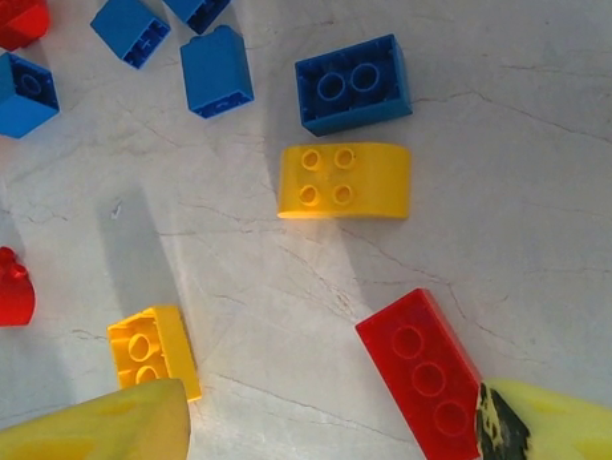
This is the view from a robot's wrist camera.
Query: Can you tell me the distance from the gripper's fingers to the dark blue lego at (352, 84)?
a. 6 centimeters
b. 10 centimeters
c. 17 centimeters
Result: c.
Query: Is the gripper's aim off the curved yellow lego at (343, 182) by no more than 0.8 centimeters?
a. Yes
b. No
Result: b.
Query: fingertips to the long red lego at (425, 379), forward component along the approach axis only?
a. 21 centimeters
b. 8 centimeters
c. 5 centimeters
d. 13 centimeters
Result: b.
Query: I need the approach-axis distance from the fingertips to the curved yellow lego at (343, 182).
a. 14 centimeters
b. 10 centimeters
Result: a.
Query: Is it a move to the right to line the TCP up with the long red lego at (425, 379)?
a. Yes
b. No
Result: a.
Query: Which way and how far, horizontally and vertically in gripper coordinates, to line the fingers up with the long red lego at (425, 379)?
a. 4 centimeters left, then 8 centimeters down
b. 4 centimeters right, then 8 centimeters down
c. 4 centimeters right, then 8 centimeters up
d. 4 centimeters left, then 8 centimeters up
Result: b.
